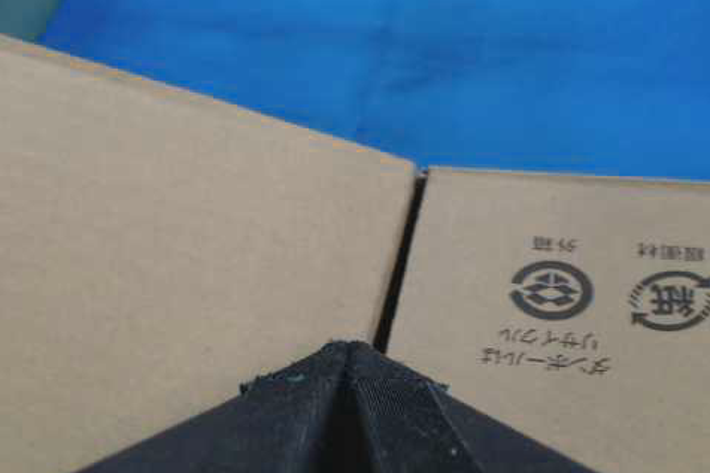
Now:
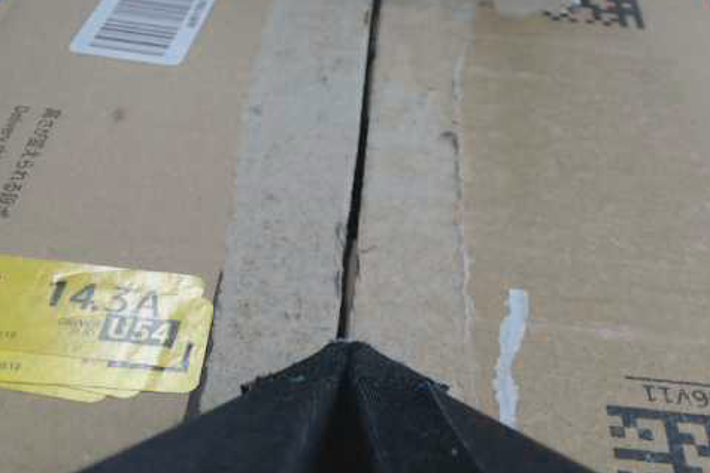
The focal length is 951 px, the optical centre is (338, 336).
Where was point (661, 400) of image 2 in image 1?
out of view
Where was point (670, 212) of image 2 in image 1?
out of view
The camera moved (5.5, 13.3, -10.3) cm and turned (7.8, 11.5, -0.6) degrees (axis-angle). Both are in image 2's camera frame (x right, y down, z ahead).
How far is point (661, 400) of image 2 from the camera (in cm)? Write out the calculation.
Match in image 1: out of view, so can't triangulate
Depth by eye ≈ 18.9 cm
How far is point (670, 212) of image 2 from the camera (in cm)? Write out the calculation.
Match in image 1: out of view, so can't triangulate
Depth by eye ≈ 22.2 cm
